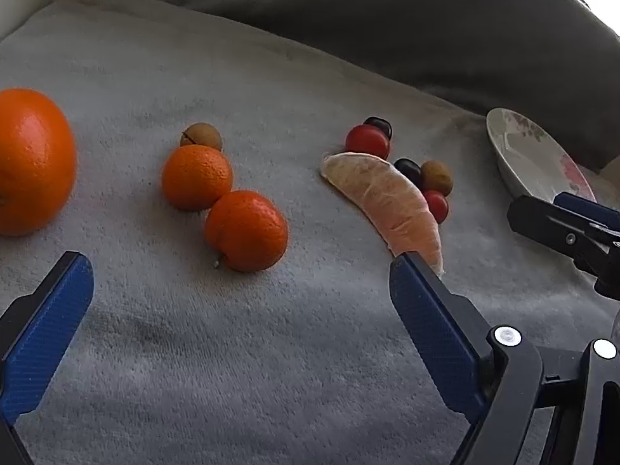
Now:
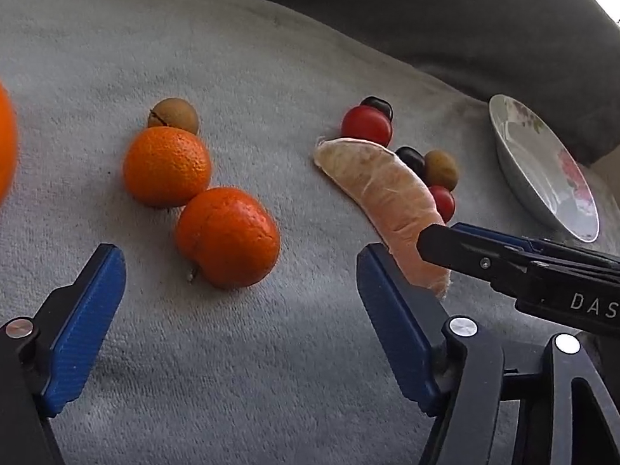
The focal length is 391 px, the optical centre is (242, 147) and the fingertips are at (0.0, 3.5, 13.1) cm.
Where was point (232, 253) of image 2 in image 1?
[248, 239]
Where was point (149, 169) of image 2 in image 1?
[182, 177]
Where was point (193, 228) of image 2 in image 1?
[218, 221]
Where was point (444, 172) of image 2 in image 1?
[439, 178]
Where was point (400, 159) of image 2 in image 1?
[396, 168]
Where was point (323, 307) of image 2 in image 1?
[328, 290]
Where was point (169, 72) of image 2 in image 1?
[196, 102]
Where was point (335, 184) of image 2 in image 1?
[339, 191]
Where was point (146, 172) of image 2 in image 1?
[180, 180]
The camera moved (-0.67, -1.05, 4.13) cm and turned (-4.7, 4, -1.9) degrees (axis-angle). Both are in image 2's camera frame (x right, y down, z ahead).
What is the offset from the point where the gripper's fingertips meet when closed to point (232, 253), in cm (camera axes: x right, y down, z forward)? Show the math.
Same point in image 1: (248, 239)
Lens distortion: small
With the camera's turn undone = (248, 239) rotated by (4.7, -4, 1.9) degrees = (218, 206)
Disparity in y = 206 - 253 = -47 px
Pixels from centre = 206 - 147 = 59 px
Depth = (focal length * move down - pixels from centre * move ahead) / disparity = (391 * (-1.05) - 59 * 4.13) / (-47) = (-410.55 - 243.67) / (-47) = -654.22 / (-47) = 13.9 cm
Right of the camera = (x - centre x) * depth / focal length = (232 - 242) * 13.9 / 391 = -0.4 cm
Down from the camera = (y - centre y) * depth / focal length = (253 - 147) * 13.9 / 391 = 3.8 cm
From the fingertips = (right, down, depth) - fingertips = (-0.4, 3.8, 13.9) - (0.0, 3.5, 13.1) = (-0.4, 0.3, 0.8) cm
Would closing now pinch that exact spot? maybe
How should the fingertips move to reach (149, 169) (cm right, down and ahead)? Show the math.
Same point in image 1: (182, 177)
Lens distortion: small
With the camera's turn undone = (182, 177) rotated by (4.7, -4, 1.9) degrees = (153, 143)
Disparity in y = 143 - 169 = -26 px
Pixels from centre = 143 - 147 = -4 px
Depth = (focal length * move down - pixels from centre * move ahead) / disparity = (391 * (-1.05) - (-4) * 4.13) / (-26) = (-410.55 - (-16.52)) / (-26) = -394.03 / (-26) = 15.2 cm
Right of the camera = (x - centre x) * depth / focal length = (149 - 242) * 15.2 / 391 = -3.6 cm
Down from the camera = (y - centre y) * depth / focal length = (169 - 147) * 15.2 / 391 = 0.9 cm
From the fingertips = (right, down, depth) - fingertips = (-3.6, 0.9, 15.2) - (0.0, 3.5, 13.1) = (-3.6, -2.6, 2.1) cm
Would closing now pinch that exact spot? no
